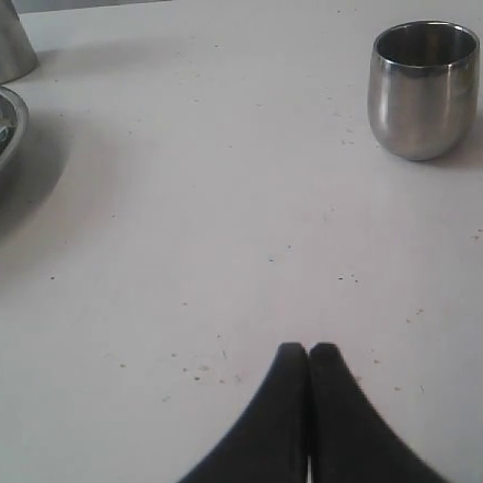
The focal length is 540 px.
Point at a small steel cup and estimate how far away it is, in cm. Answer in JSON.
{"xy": [410, 55], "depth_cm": 37.5}
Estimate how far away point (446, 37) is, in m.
0.363
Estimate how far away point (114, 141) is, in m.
0.435
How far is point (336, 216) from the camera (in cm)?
34.3
